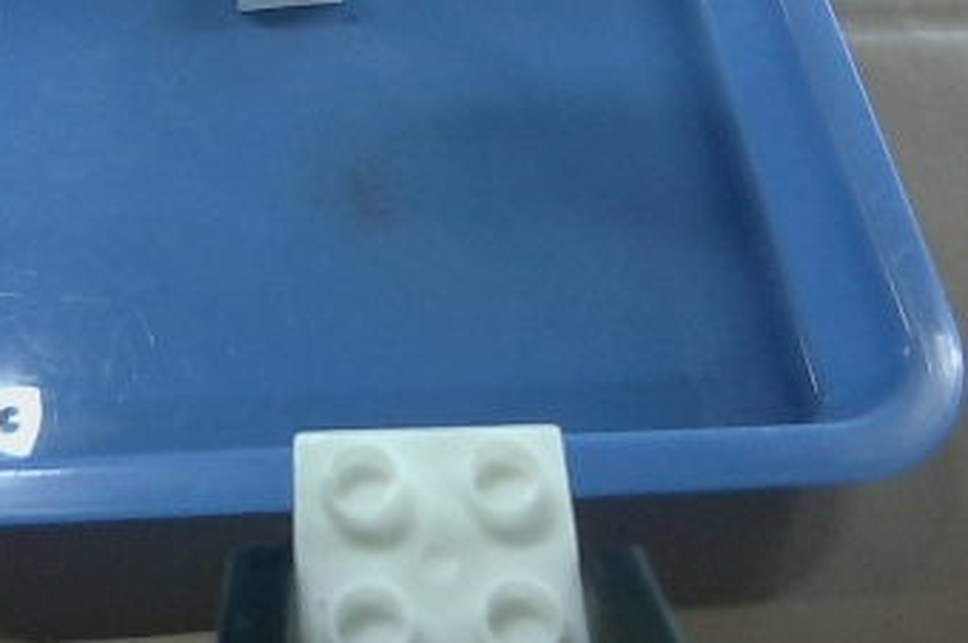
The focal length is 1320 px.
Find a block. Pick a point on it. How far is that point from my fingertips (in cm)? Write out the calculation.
Where the fingertips would meet: pixel (436, 630), depth ≈ 16.0 cm
Block: pixel (442, 638), depth ≈ 14.2 cm
Ahead = object depth - fingertip depth = 14.2 - 16.0 = -1.8 cm
Right of the fingertips ≈ -0.1 cm
Down from the fingertips ≈ -0.6 cm
Straight-line distance = √(ahead² + right² + down²) = √((-1.8)² + (-0.1)² + (-0.6)²) = 1.9 cm
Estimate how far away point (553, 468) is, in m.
0.151
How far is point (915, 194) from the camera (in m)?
0.372
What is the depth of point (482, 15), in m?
0.408
